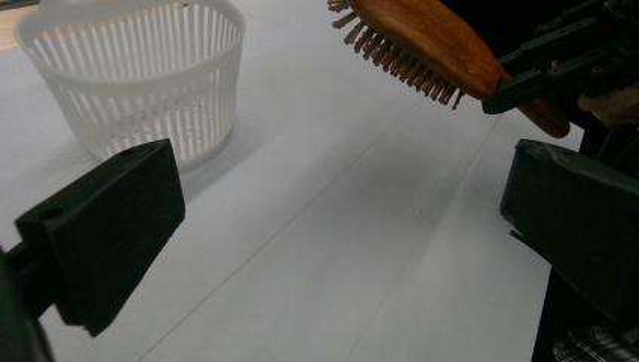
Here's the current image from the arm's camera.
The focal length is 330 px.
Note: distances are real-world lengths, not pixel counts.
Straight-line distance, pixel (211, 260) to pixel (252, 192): 0.065 m.
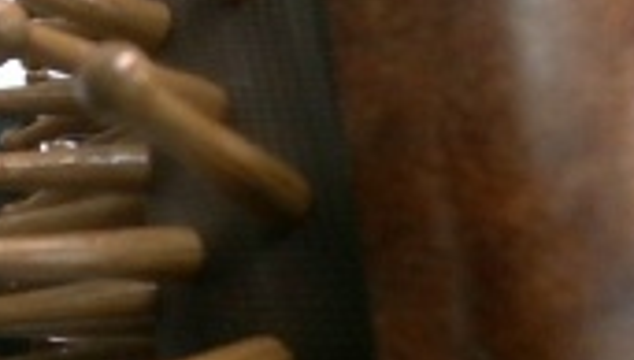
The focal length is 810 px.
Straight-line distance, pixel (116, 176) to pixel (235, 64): 0.018 m.
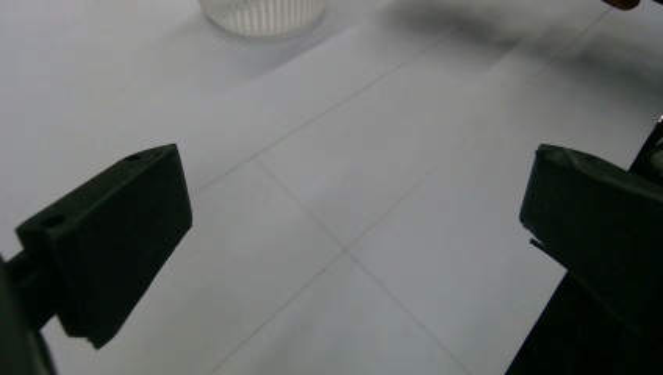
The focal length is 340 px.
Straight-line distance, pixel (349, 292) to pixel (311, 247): 0.035 m.
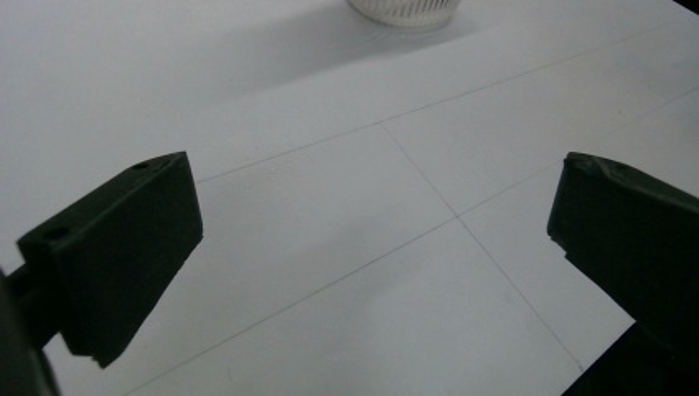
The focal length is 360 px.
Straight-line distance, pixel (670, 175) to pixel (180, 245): 0.374 m.
